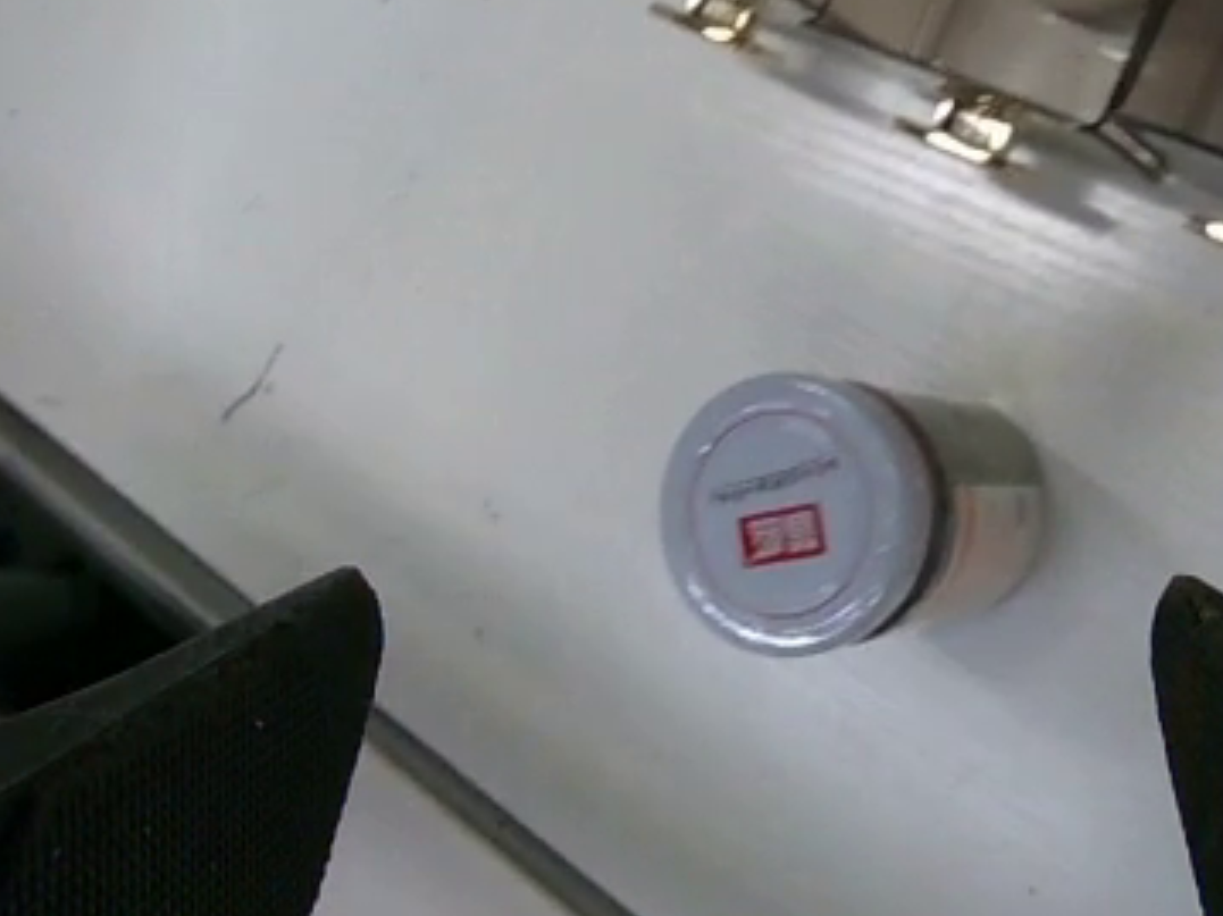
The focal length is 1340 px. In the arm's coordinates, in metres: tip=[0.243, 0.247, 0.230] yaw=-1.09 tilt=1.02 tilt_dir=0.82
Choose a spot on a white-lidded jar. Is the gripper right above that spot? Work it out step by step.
White-lidded jar: at (839, 512)
Spot straight below the gripper: (1202, 553)
Offset right in the picture ≈ -0.054 m
Offset up in the picture ≈ 0.010 m
Picture right, in the arm's axes = (cos(yaw), sin(yaw)) = (cos(-1.09), sin(-1.09)) = (0.462, -0.887)
Picture up, in the arm's axes = (-sin(yaw), cos(yaw)) = (0.887, 0.462)
Move = offset right × picture right + offset up × picture up = -0.054 × (0.462, -0.887) + 0.010 × (0.887, 0.462) = (-0.016, 0.053) m
Target = tip + move = (0.243, 0.247) + (-0.016, 0.053) = (0.227, 0.300) m
Distance to move = √((-0.016)² + 0.053²) = 0.055 m
Lined up (within 0.02 m)? 0.055 ≥ 0.02, so no
